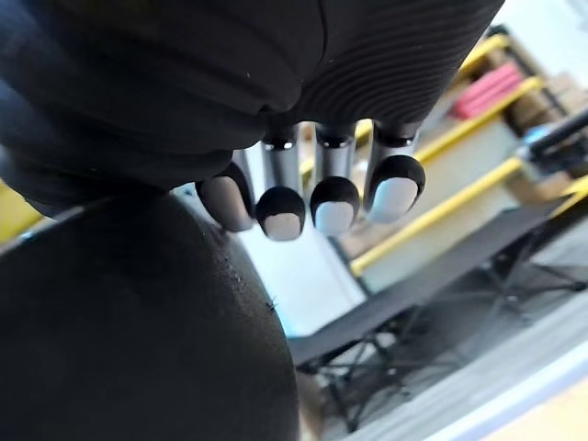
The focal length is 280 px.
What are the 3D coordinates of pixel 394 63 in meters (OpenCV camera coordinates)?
(0.026, -0.040, 0.067)

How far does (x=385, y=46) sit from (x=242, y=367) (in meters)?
0.09

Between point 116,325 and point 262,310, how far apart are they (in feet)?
0.18

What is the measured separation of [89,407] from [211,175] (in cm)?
5.7

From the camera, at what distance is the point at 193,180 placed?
0.243ft

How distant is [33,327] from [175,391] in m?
0.03

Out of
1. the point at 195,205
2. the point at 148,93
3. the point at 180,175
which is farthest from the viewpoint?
the point at 195,205

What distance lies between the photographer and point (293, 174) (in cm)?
12.8

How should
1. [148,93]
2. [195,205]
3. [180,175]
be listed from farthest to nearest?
[195,205] > [180,175] > [148,93]

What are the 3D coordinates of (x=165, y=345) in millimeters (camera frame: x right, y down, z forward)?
(-28, 27, 65)

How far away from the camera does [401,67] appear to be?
0.223 feet

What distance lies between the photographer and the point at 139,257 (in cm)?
7.0

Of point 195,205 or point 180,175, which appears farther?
point 195,205

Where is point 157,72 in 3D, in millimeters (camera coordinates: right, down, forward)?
(-21, -26, 45)

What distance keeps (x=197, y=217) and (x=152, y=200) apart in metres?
0.02

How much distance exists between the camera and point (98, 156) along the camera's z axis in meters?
0.06

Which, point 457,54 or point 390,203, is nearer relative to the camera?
point 457,54

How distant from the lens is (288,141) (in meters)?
0.12

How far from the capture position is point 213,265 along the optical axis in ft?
0.29

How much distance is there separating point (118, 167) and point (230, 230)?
0.06 m

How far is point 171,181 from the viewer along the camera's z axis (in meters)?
0.07

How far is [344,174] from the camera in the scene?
0.13m
